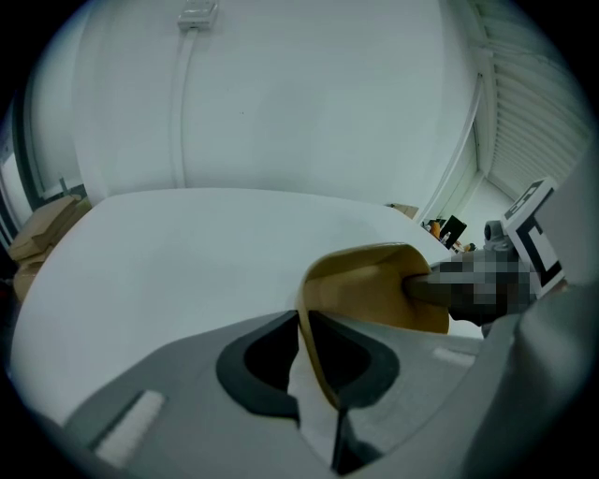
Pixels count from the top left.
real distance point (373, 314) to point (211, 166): 50.2 centimetres.
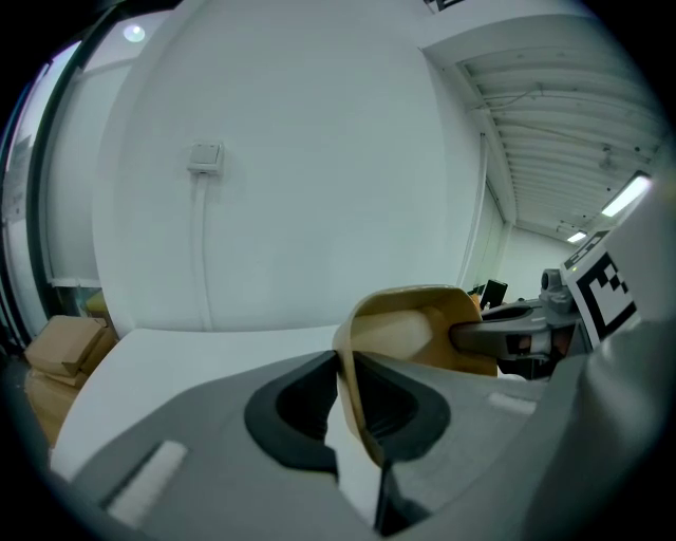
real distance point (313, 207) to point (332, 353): 47.3 centimetres.
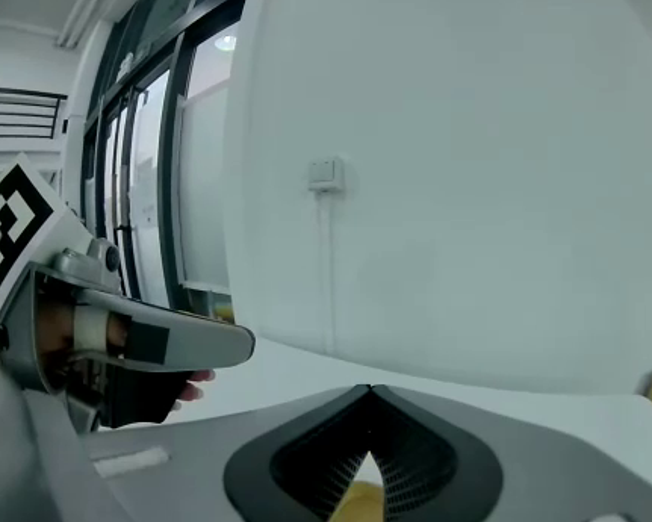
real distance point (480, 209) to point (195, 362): 55.0 centimetres.
